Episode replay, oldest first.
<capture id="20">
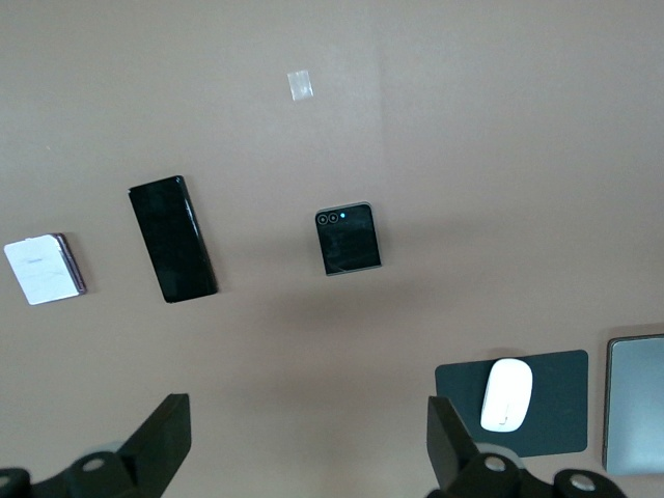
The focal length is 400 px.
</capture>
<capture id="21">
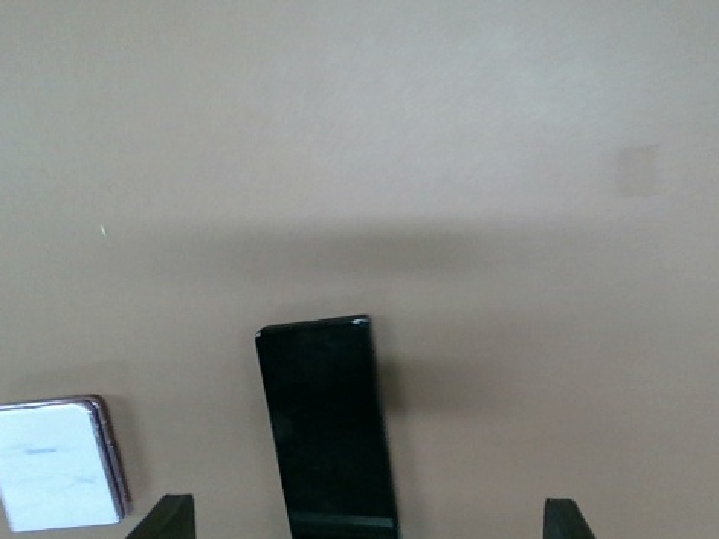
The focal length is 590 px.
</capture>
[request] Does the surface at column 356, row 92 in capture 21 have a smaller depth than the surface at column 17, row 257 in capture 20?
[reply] Yes.
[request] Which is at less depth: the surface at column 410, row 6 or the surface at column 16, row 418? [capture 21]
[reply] The surface at column 410, row 6.
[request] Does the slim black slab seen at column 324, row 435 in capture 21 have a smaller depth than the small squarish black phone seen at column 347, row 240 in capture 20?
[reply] Yes.
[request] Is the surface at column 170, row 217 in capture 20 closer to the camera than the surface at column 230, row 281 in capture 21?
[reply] No.
